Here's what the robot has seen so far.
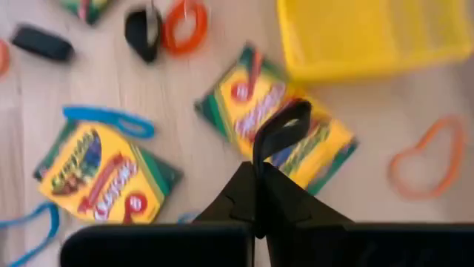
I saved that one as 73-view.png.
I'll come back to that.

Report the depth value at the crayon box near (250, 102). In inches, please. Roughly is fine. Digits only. 7
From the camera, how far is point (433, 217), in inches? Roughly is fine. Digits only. 7
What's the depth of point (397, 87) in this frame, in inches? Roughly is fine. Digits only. 8
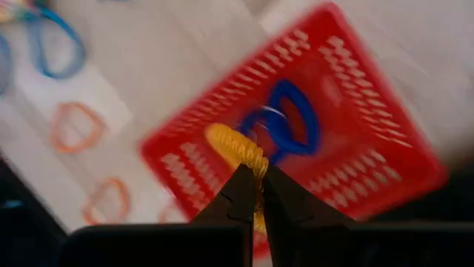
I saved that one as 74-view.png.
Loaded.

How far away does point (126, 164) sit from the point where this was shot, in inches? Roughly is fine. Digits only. 10
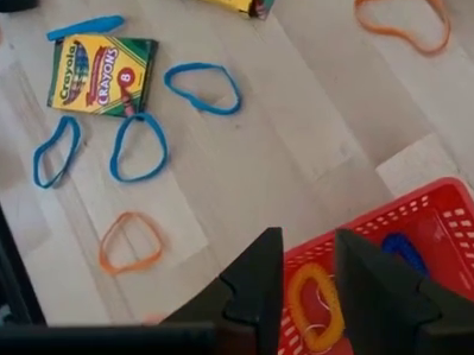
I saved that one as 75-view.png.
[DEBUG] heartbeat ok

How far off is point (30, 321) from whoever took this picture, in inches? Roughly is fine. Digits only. 15
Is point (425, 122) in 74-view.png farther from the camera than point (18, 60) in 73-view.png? nope
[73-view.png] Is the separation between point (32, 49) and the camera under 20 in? yep
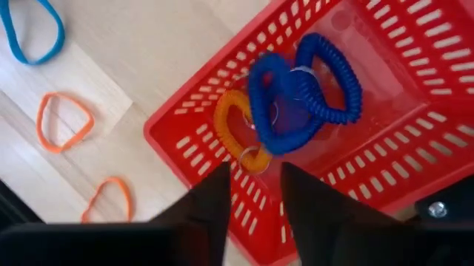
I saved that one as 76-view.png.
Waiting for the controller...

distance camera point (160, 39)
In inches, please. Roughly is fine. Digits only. 7
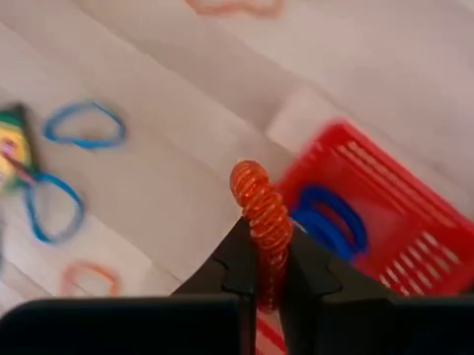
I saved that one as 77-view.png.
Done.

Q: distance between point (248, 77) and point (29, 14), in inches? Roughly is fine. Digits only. 8
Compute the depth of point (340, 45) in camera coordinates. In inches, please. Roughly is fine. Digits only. 9
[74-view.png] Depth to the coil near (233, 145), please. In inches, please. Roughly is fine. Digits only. 4
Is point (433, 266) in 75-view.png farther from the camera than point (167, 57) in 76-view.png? yep
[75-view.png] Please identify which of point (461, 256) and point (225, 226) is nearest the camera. point (461, 256)
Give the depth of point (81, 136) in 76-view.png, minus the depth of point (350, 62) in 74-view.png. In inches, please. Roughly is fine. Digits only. 3
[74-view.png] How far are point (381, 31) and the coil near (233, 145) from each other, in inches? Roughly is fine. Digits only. 5
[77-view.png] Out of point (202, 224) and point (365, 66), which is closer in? point (365, 66)
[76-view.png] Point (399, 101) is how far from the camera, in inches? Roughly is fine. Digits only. 6
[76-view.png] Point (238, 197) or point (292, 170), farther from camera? point (238, 197)
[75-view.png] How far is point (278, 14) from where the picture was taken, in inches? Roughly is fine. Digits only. 12
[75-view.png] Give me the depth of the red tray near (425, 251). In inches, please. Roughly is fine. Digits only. 10
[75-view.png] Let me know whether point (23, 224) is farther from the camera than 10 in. yep
